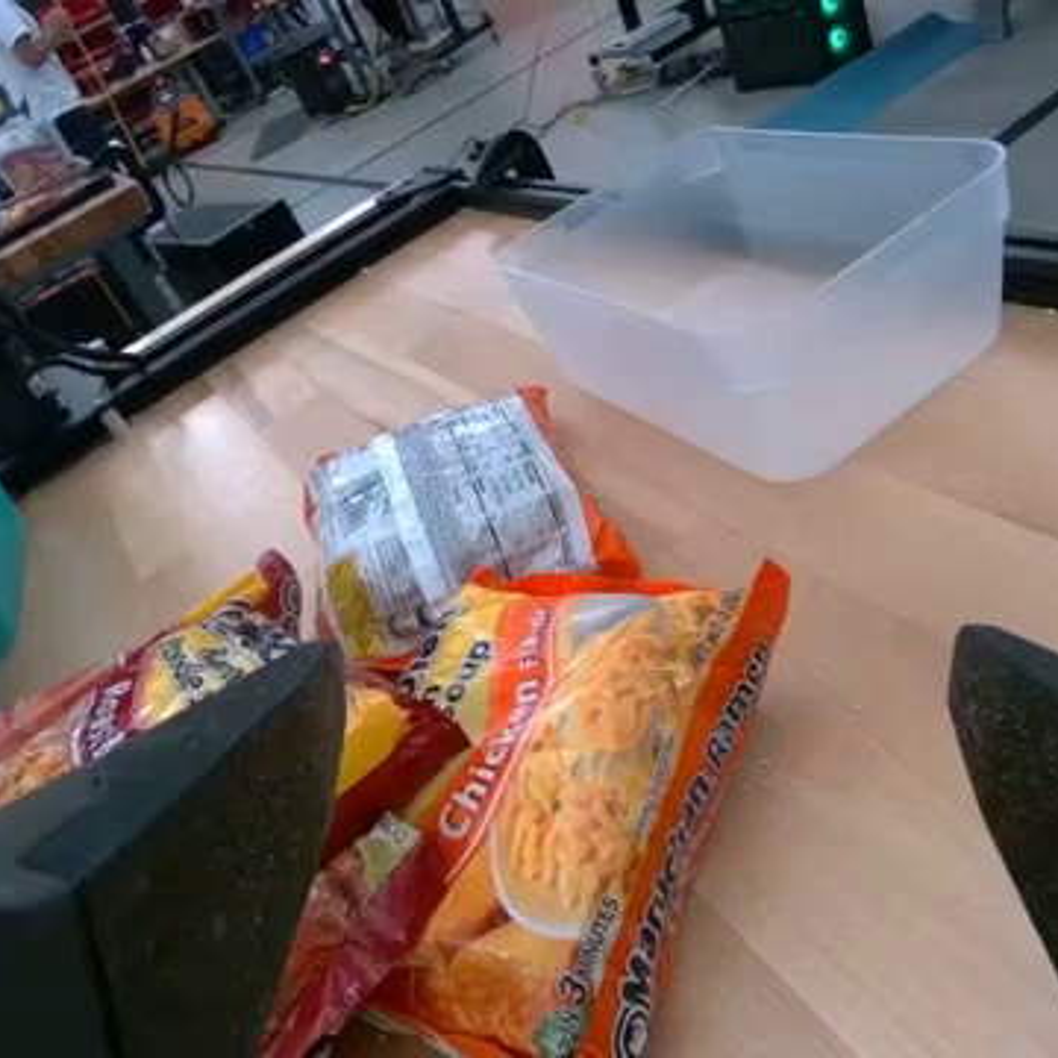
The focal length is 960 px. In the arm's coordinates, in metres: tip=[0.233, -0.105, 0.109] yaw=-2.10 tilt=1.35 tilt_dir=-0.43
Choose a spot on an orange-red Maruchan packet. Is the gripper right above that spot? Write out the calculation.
Orange-red Maruchan packet: pixel (592, 674)
Going straight down, the gripper lands: below the image
Offset right in the image ≈ -0.033 m
Offset up in the image ≈ 0.093 m
Image right, in the arm's axes = (cos(yaw), sin(yaw)) = (cos(-2.10), sin(-2.10)) = (-0.505, -0.863)
Image up, in the arm's axes = (-sin(yaw), cos(yaw)) = (0.863, -0.505)
Move = offset right · image right + offset up · image up = -0.033 · (-0.505, -0.863) + 0.093 · (0.863, -0.505) = (0.097, -0.018) m
New position = tip + move = (0.233, -0.105) + (0.097, -0.018) = (0.330, -0.123) m
Distance to move = √(0.097² + (-0.018)²) = 0.099 m
Lined up (within 0.02 m)? 0.099 ≥ 0.02, so no
